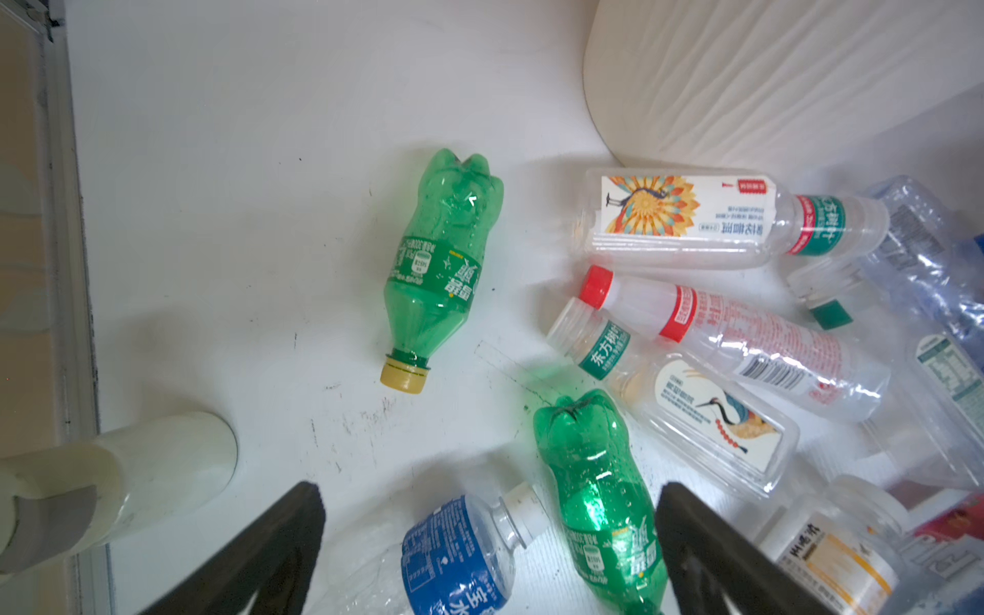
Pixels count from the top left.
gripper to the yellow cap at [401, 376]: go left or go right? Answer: left
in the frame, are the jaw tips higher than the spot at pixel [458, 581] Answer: yes
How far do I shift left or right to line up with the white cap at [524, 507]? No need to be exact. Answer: 1 in to the right
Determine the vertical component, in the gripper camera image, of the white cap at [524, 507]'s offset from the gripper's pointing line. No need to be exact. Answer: 5 in down
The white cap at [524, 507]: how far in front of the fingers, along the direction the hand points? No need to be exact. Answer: 3 in
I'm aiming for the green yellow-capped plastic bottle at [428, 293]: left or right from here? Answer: left
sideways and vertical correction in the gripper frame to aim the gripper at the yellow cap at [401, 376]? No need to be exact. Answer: 2 in to the left / 2 in down
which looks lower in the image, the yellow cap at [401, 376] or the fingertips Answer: the fingertips
